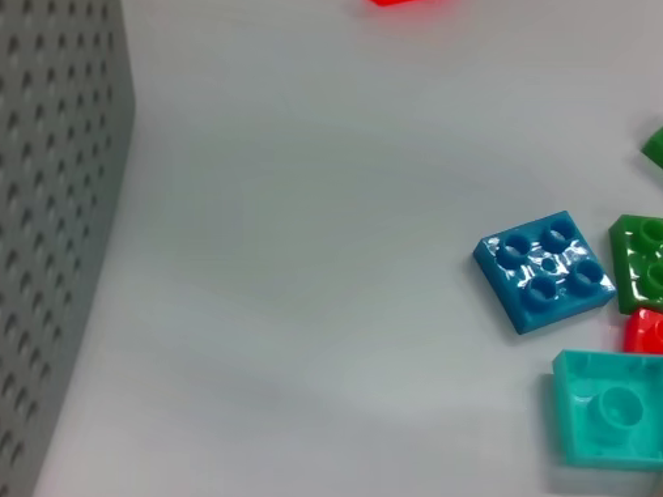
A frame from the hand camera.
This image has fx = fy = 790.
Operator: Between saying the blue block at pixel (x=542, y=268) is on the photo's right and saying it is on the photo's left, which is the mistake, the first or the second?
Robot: The second
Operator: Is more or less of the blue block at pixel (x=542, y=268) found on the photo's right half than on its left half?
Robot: More
